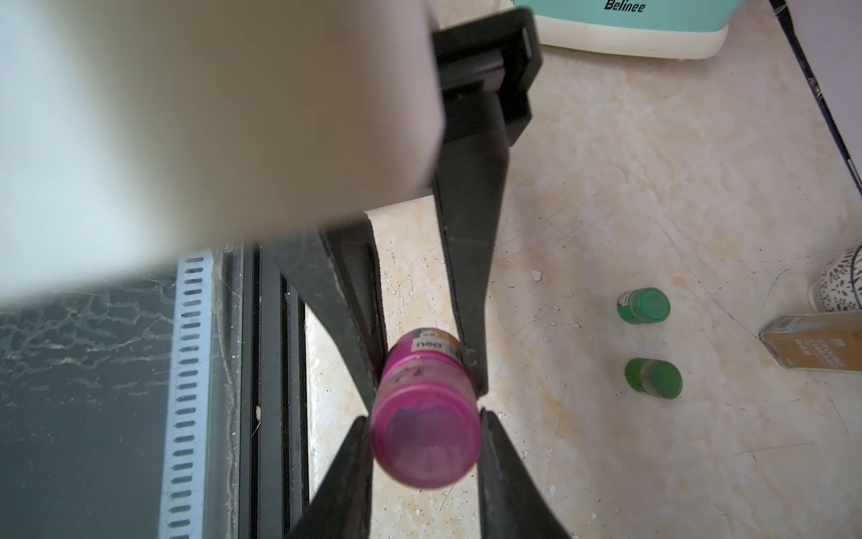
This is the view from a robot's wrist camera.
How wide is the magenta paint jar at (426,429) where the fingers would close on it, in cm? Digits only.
3.0

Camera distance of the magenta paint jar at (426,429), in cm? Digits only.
8.7

